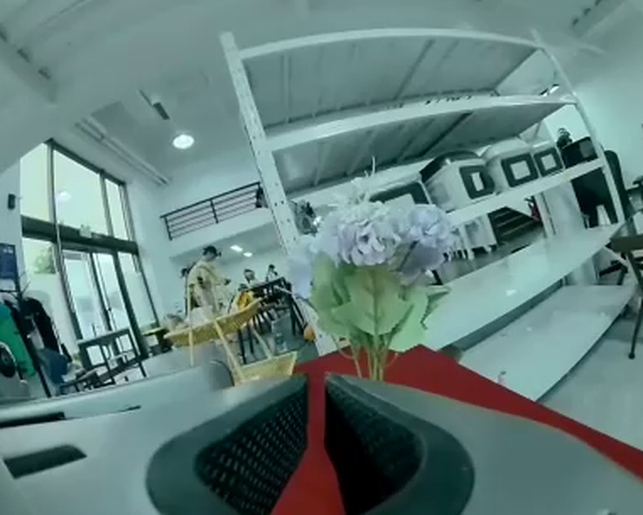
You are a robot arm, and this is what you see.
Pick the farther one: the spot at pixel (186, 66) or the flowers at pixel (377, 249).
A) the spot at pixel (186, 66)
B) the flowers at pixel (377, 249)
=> A) the spot at pixel (186, 66)
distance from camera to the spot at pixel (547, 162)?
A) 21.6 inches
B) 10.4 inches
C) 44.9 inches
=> C) 44.9 inches
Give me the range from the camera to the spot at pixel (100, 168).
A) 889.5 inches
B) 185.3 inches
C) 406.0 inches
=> B) 185.3 inches
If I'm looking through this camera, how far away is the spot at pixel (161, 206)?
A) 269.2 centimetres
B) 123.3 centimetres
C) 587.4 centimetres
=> C) 587.4 centimetres
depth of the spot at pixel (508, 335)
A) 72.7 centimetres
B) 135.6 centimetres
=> B) 135.6 centimetres
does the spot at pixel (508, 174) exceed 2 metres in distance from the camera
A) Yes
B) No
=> B) No
